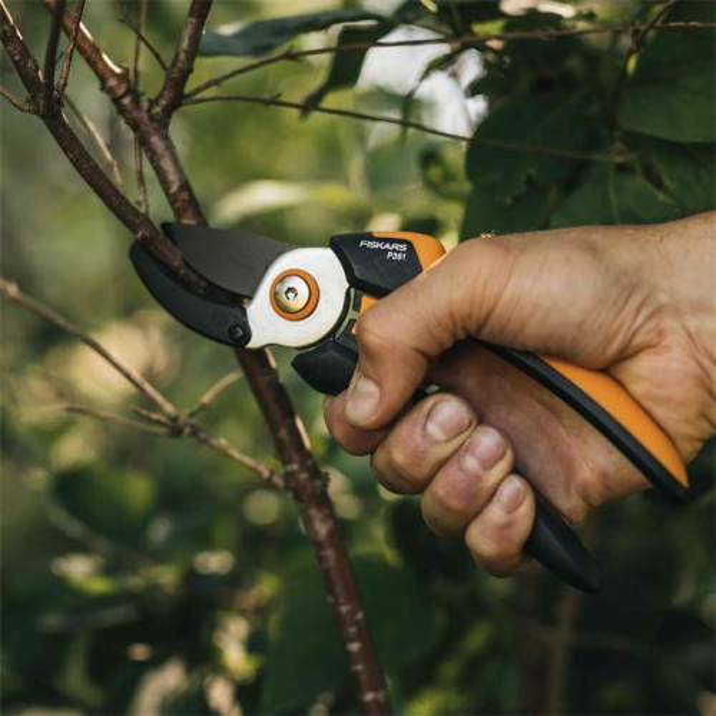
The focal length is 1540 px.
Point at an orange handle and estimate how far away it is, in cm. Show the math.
Position in the image: (587, 395)
Edge pixels: (375, 232), (688, 481)
Apparent span = √((688 − 375)² + (481 − 232)²) = 400 px
True span ≈ 12.8 cm
Depth = focal length × true span / apparent span = 1540 × 12.8 / 400 = 49.3 cm
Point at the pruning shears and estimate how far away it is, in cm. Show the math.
Position in the image: (328, 340)
Edge pixels: (165, 232), (685, 494)
Apparent span = √((685 − 165)² + (494 − 232)²) = 582 px
True span ≈ 19.7 cm
Depth = focal length × true span / apparent span = 1540 × 19.7 / 582 = 52.1 cm
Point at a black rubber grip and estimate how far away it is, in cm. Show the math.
Position in the image: (547, 524)
Edge pixels: (310, 350), (599, 582)
Apparent span = √((599 − 310)² + (582 − 350)²) = 371 px
True span ≈ 12.4 cm
Depth = focal length × true span / apparent span = 1540 × 12.4 / 371 = 51.5 cm
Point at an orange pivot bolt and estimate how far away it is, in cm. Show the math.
Position in the image: (294, 294)
Edge pixels: (291, 320), (297, 269)
Apparent span = √((297 − 291)² + (320 − 269)²) = 51 px
True span ≈ 1.7 cm
Depth = focal length × true span / apparent span = 1540 × 1.7 / 51 = 51.3 cm
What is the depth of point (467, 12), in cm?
57.3
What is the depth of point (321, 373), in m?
0.530
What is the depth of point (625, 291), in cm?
52.1
